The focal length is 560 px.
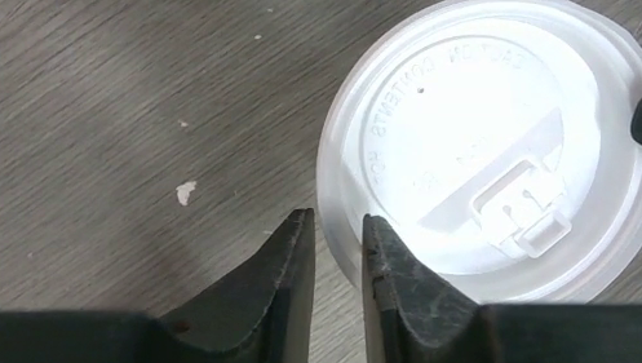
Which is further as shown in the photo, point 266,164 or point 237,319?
point 266,164

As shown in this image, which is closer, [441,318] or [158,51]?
[441,318]

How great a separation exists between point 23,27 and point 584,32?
0.189m

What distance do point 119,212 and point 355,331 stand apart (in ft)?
0.368

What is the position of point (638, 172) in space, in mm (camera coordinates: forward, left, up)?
(145, -85, 2)

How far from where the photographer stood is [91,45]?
210 mm

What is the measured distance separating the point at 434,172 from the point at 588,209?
0.045 metres

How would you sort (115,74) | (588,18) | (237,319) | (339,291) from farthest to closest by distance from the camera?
(339,291)
(115,74)
(588,18)
(237,319)

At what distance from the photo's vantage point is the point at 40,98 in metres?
0.211

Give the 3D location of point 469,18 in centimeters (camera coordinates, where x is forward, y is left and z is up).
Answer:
(13.3, -3.6, 4.0)

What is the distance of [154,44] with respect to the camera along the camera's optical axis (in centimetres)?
21.4

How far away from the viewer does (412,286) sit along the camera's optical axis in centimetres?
9.4

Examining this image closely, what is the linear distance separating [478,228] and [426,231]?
0.048 feet

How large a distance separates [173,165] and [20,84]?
0.206 feet

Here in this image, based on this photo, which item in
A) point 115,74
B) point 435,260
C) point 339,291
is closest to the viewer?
point 435,260

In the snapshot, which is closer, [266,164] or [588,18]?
[588,18]

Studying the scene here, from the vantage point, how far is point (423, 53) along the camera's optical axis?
13.7cm

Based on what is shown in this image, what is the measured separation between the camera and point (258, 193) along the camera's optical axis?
9.10 inches

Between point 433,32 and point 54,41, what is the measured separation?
0.483 feet

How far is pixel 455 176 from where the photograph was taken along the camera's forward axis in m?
0.149

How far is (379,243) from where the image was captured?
0.390 feet

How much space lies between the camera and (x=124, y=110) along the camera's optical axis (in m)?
0.217

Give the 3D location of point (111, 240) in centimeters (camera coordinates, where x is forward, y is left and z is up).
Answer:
(22.5, 8.2, -2.3)
